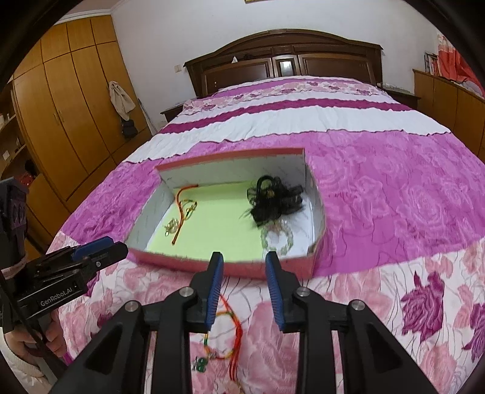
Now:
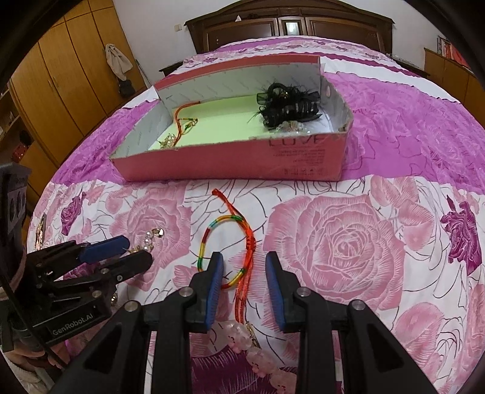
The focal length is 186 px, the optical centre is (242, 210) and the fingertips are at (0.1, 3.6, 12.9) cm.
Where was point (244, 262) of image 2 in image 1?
[234, 344]
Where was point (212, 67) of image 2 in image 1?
[207, 157]
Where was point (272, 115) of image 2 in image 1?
[259, 214]
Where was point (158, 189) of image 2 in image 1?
[169, 276]
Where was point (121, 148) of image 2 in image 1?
[132, 233]
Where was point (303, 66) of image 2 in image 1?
[289, 157]
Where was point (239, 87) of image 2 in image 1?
[232, 175]
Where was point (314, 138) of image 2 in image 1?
[286, 260]
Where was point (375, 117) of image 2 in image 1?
[354, 203]
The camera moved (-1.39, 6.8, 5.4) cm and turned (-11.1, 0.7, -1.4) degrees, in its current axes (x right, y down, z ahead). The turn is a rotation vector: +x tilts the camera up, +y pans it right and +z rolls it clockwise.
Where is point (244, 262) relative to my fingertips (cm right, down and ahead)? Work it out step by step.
Same point in image 1: (234, 344)
Lens distortion: too large to triangulate
Depth by eye: about 12.2 cm
Right of the camera = (x - centre x) * depth / focal length = (244 - 242) * 12.2 / 186 = 0.1 cm
Down from the camera = (y - centre y) * depth / focal length = (262 - 210) * 12.2 / 186 = 3.4 cm
From the fingertips = (right, down, depth) - fingertips = (0.1, 3.4, 12.2) - (0.1, 3.6, 12.9) = (0.0, -0.2, -0.7) cm
Between the fingers? yes
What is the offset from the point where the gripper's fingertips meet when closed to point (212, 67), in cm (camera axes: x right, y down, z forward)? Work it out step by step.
Same point in image 1: (207, 157)
Lens distortion: too large to triangulate
Depth by eye: about 20.9 cm
Right of the camera: about -4.4 cm
Down from the camera: about -20.8 cm
From the fingertips = (right, down, depth) - fingertips = (-4.4, -20.8, 20.9) - (0.1, 3.6, 12.9) = (-4.5, -24.4, 8.0) cm
Between the fingers? no
